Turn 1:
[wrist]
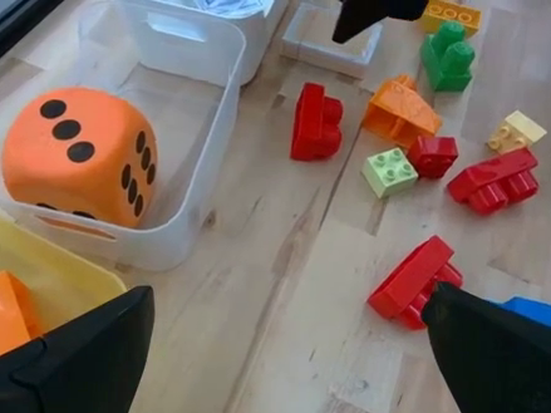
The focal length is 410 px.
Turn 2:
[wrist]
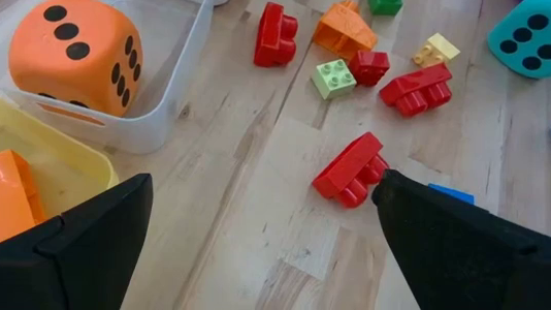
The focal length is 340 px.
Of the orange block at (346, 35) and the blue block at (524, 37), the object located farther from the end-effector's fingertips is the blue block.
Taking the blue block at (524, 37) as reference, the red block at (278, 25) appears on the left side in the photo.
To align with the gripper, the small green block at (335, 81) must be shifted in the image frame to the left.
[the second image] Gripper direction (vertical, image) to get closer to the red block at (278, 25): up.
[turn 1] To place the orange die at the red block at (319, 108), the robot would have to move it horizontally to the right in the image.
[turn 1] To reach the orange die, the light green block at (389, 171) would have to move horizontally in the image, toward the left.
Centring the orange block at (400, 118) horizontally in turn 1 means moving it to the left.
